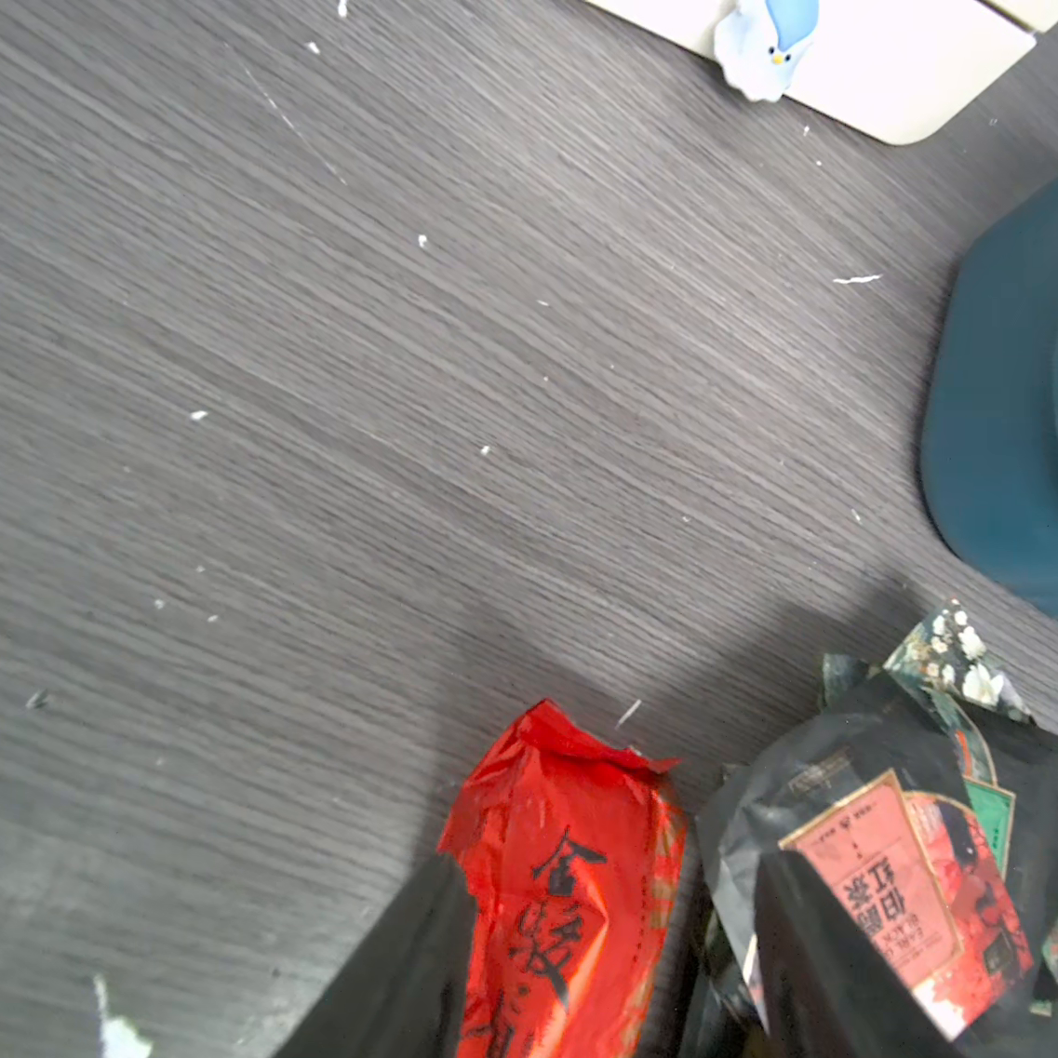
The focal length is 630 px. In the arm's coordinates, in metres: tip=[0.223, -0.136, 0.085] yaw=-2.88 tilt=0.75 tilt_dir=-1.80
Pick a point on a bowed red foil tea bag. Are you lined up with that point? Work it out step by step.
Bowed red foil tea bag: at (564, 872)
Where the gripper would land if lowered vertically: (519, 830)
Error right in the picture ≈ 0.009 m
Error up in the picture ≈ -0.009 m
Picture right, in the arm's axes = (cos(yaw), sin(yaw)) = (cos(-2.88), sin(-2.88)) = (-0.966, -0.259)
Picture up, in the arm's axes = (-sin(yaw), cos(yaw)) = (0.259, -0.966)
Move = error right * picture right + error up * picture up = 0.009 * (-0.966, -0.259) + (-0.009) * (0.259, -0.966) = (-0.011, 0.006) m
Target = tip + move = (0.223, -0.136) + (-0.011, 0.006) = (0.212, -0.130) m
Length of the move = sqrt((-0.011)^2 + 0.006^2) = 0.013 m
Lined up (within 0.02 m)? 0.013 < 0.02, so yes
